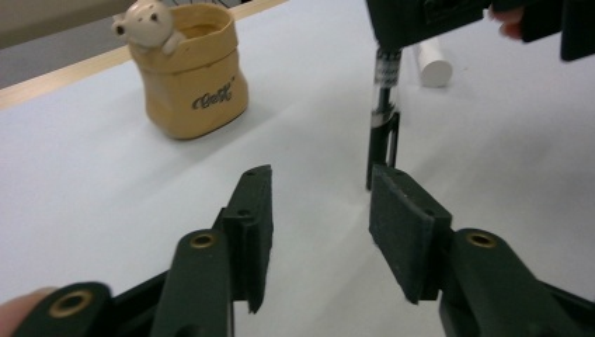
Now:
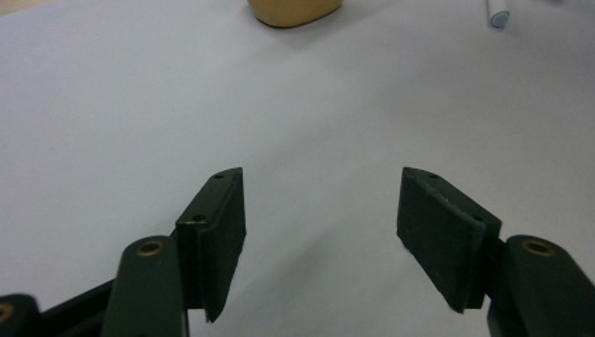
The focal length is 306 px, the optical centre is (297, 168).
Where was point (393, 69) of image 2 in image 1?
[290, 175]
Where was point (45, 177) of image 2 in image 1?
out of view
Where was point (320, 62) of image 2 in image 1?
[219, 175]
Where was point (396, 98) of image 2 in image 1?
[289, 210]
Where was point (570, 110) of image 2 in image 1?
[455, 204]
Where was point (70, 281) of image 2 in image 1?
out of view
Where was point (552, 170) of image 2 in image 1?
hidden
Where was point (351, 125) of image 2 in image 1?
hidden
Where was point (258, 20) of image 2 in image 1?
[163, 134]
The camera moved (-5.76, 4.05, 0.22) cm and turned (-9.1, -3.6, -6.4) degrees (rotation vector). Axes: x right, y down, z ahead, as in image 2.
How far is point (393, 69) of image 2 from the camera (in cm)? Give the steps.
Same point in image 1: (290, 175)
Lens distortion: small
With the camera's turn undone = (290, 175) rotated by (9.1, 3.6, 6.4) degrees = (311, 126)
Parallax in x = 311 - 393 = -82 px
Pixels from centre = 311 - 297 = 14 px
Depth = (focal length * move right - pixels from centre * move ahead) / parallax = (306 * (-5.76) - 14 * 0.22) / (-82) = (-1762.56 - 3.08) / (-82) = -1765.64 / (-82) = 21.5 cm
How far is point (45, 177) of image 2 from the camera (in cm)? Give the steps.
Same point in image 1: out of view, so can't triangulate
Estimated depth ≈ 17.0 cm
